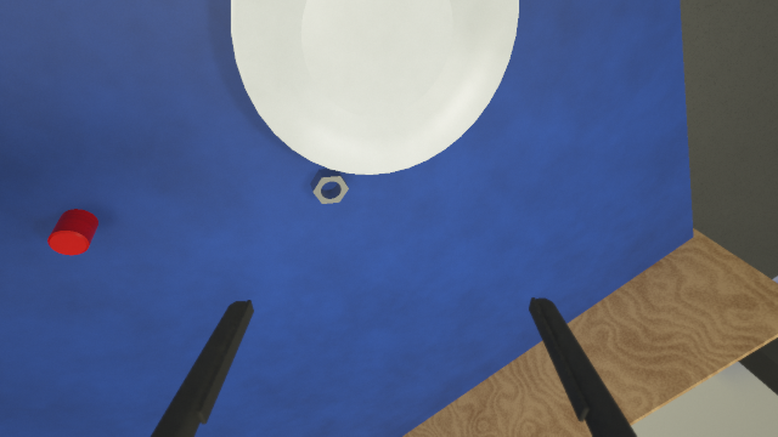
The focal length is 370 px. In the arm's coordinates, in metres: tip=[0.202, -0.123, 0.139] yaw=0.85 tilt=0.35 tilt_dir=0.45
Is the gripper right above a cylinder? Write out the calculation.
Cylinder: pixel (73, 232)
Where the gripper would land: (300, 92)
Offset right in the picture ≈ -0.161 m
Offset up in the picture ≈ -0.067 m
Picture right, in the arm's axes = (cos(yaw), sin(yaw)) = (cos(0.85), sin(0.85)) = (0.660, 0.751)
Picture up, in the arm's axes = (-sin(yaw), cos(yaw)) = (-0.751, 0.660)
Move = offset right · picture right + offset up · picture up = -0.161 · (0.660, 0.751) + (-0.067) · (-0.751, 0.660) = (-0.056, -0.165) m
Target = tip + move = (0.202, -0.123) + (-0.056, -0.165) = (0.146, -0.288) m
Length of the move = √((-0.056)² + (-0.165)²) = 0.174 m
Lined up (within 0.02 m)? 0.174 ≥ 0.02, so no
